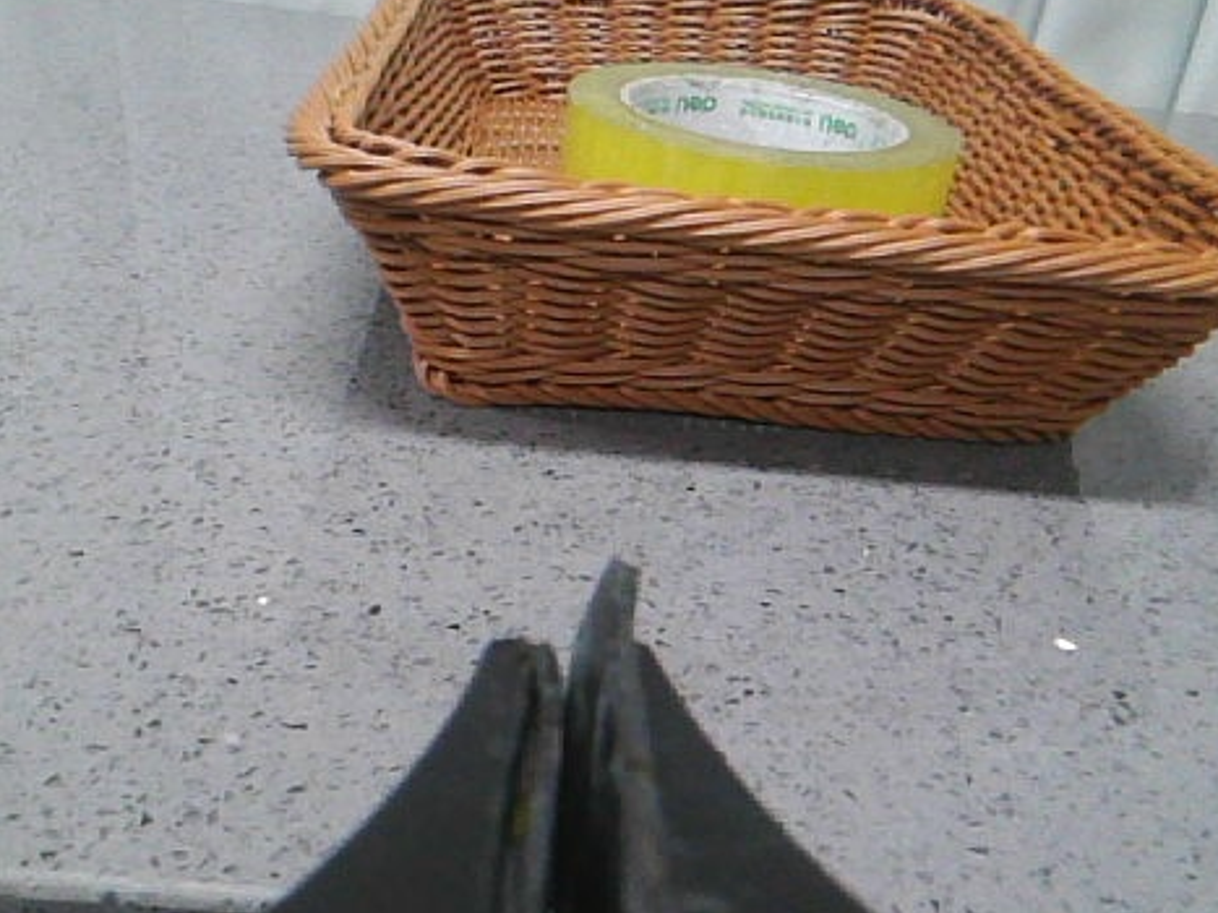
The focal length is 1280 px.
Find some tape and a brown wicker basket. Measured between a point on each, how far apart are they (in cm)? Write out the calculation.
Tape: at (749, 155), depth ≈ 31.8 cm
Brown wicker basket: at (1091, 251), depth ≈ 27.4 cm
Offset in the image plane ≈ 7.4 cm
Depth offset = 31.8 - 27.4 = 4.4 cm
Distance = √(offset in the image plane² + depth offset²) = √(7.4² + 4.4²) = 8.6 cm
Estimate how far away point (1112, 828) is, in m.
0.214
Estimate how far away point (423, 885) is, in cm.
7.5
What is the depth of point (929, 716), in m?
0.235
